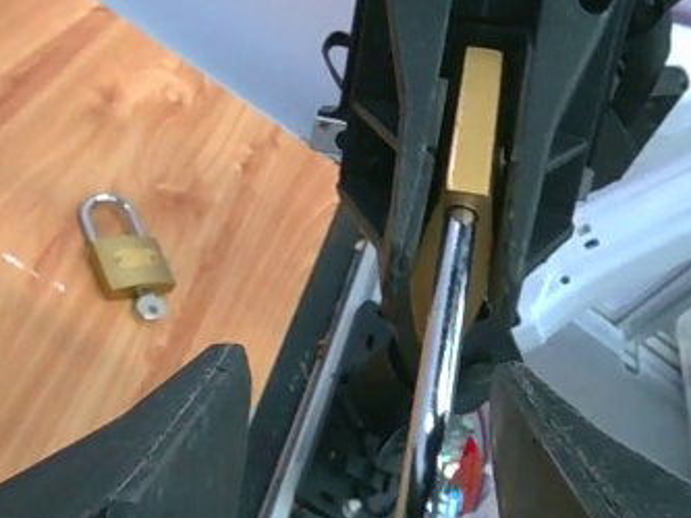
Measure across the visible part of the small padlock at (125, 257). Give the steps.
True size ~ 4.5 cm
Edges: (96, 272), (156, 242)
Size in the image = sqrt((156 - 96)**2 + (272 - 242)**2) = 67 px
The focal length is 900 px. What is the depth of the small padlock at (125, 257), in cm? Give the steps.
Depth = focal length * true size / size in the image = 900 * 4.5 / 67 = 60.4 cm
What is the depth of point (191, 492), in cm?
10.5
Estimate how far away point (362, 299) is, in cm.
71.2
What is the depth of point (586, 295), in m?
0.54
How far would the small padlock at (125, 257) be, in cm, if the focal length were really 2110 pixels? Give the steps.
Depth = focal length * true size / size in the image = 2110 * 4.5 / 67 = 141.7 cm
